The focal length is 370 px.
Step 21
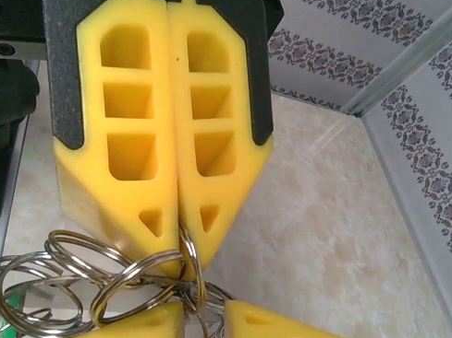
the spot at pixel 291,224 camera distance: 23.5 in
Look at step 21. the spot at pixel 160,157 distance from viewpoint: 3.1 in
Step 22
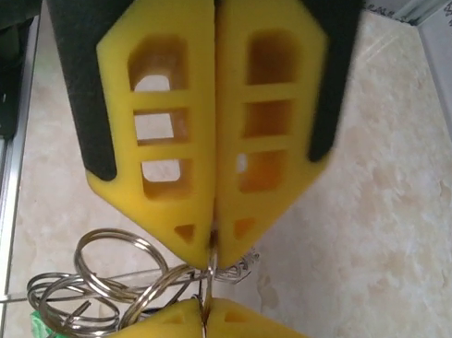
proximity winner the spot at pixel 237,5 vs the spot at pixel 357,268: The spot at pixel 237,5
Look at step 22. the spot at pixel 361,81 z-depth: 25.4 in
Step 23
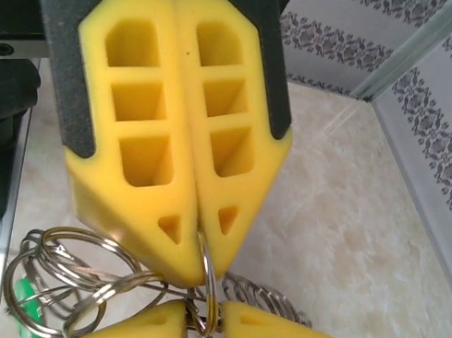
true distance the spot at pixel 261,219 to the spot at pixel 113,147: 19.3 in
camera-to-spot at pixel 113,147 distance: 2.8 in
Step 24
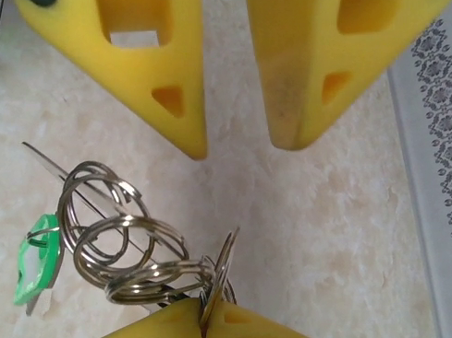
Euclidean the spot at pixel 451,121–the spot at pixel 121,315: 26.8 in
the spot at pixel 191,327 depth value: 2.9 in
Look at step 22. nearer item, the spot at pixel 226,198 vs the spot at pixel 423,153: The spot at pixel 226,198
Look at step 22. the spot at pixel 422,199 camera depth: 23.8 in
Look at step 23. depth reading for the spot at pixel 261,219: 21.5 in
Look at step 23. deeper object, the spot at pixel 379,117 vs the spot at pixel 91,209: The spot at pixel 379,117
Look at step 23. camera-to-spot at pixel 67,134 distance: 2.6 in
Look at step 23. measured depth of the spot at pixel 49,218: 16.0 in
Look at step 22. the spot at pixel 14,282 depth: 12.7 in
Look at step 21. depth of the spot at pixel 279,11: 5.1 in
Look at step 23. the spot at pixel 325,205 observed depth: 24.6 in
